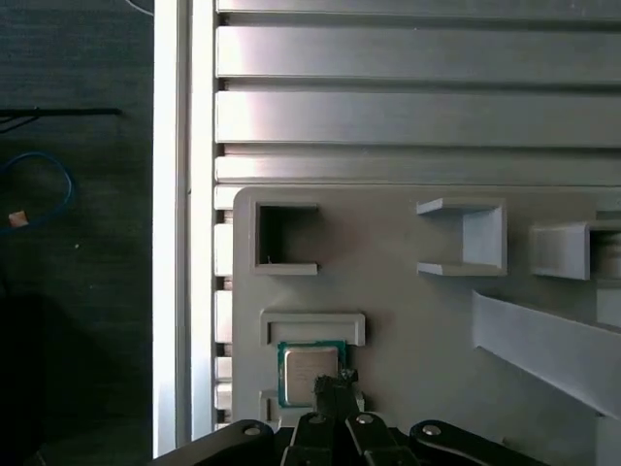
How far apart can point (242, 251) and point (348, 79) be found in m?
0.123

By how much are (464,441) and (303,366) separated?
11.7 cm

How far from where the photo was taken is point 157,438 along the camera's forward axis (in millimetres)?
230

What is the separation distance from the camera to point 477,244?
20.9 cm

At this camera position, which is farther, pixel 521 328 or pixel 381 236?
pixel 381 236

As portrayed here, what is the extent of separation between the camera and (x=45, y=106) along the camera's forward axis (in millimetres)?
1076

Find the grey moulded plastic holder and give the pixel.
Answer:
[417, 321]

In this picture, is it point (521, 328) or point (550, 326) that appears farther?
point (521, 328)

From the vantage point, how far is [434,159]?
236 millimetres

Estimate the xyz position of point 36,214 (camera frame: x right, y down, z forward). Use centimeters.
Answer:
(-76.5, -6.8, 106.6)

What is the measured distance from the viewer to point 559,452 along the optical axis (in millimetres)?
229

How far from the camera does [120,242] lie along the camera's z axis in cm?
106.5

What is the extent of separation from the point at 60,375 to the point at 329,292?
1137 millimetres

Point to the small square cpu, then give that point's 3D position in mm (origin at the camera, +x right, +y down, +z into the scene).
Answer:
(309, 369), at (0, 72, 211)

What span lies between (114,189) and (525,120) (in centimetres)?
107.8

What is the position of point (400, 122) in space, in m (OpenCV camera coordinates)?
(0.055, -0.070, 0.234)

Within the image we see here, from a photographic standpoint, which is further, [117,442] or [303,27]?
[117,442]

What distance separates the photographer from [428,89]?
238 mm

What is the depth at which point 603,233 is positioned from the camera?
19.9cm
